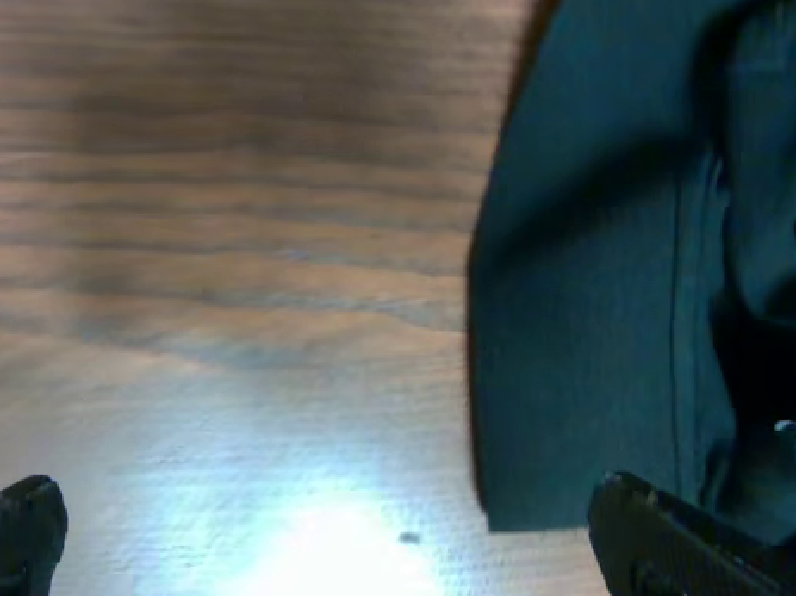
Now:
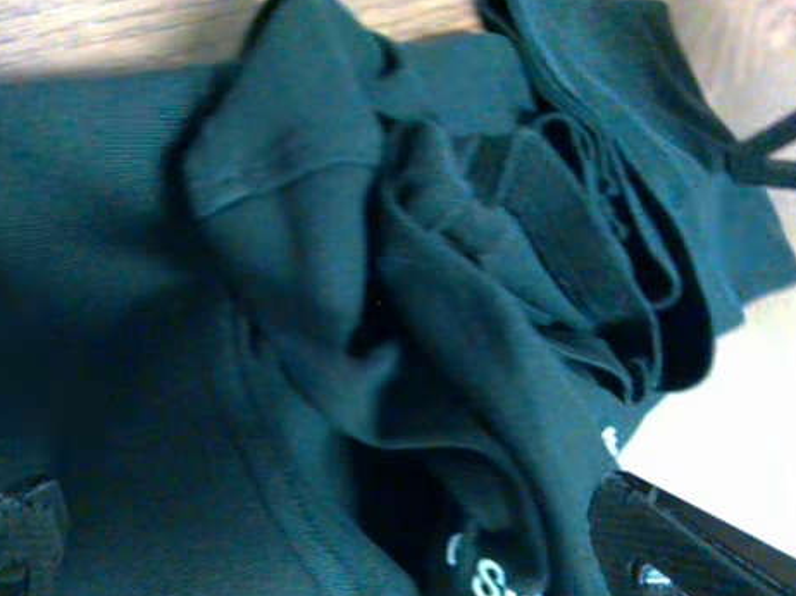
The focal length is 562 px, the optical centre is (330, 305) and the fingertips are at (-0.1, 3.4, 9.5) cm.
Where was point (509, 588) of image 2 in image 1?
out of view
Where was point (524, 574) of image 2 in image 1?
out of view
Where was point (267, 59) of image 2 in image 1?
out of view
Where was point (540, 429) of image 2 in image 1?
out of view
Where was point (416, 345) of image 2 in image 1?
out of view
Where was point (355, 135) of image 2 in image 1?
out of view
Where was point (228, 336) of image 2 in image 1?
[701, 177]
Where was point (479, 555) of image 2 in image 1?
out of view
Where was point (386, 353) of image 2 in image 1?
out of view
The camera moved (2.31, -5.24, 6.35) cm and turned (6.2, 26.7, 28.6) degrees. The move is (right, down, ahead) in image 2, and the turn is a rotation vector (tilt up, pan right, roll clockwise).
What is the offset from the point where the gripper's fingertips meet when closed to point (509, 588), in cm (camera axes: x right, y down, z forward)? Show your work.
Same point in image 1: out of view, so can't triangulate
Estimated depth: about 12.6 cm
Right of the camera = (x - centre x) * depth / focal length = (509 - 330) * 12.6 / 562 = 4.0 cm
Down from the camera = (y - centre y) * depth / focal length = (588 - 305) * 12.6 / 562 = 6.3 cm
Offset = (right, down, depth) - fingertips = (4.0, 6.3, 12.6) - (-0.1, 3.4, 9.5) = (4.1, 2.9, 3.1) cm
Would the fingertips close on that exact spot? no
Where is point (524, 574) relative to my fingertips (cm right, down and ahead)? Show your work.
Same point in image 1: out of view, so can't triangulate
Estimated depth: about 12.6 cm
Right of the camera = (x - centre x) * depth / focal length = (524 - 330) * 12.6 / 562 = 4.3 cm
Down from the camera = (y - centre y) * depth / focal length = (574 - 305) * 12.6 / 562 = 6.0 cm
Offset = (right, down, depth) - fingertips = (4.3, 6.0, 12.6) - (-0.1, 3.4, 9.5) = (4.4, 2.6, 3.1) cm
Would the fingertips close on that exact spot? no
